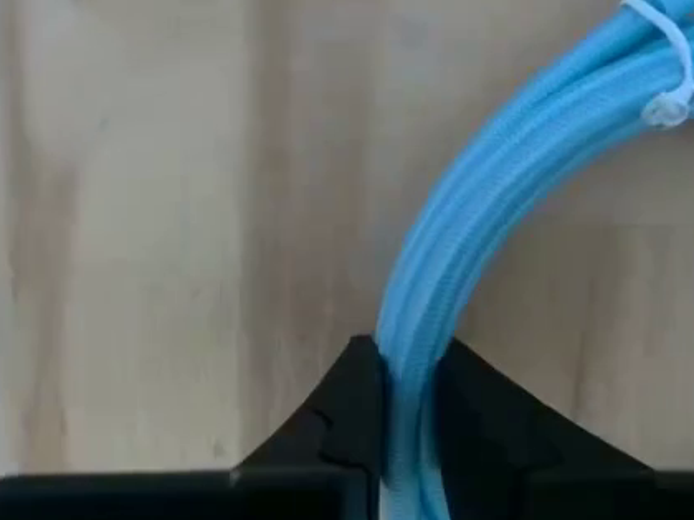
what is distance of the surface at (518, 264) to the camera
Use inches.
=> ~3.9 in
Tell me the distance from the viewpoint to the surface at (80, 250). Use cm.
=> ~10.2 cm
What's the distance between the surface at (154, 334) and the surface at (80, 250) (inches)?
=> ~0.8 in
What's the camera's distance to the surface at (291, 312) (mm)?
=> ~104 mm
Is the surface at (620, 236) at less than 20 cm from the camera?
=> yes
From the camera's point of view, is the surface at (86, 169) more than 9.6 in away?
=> no
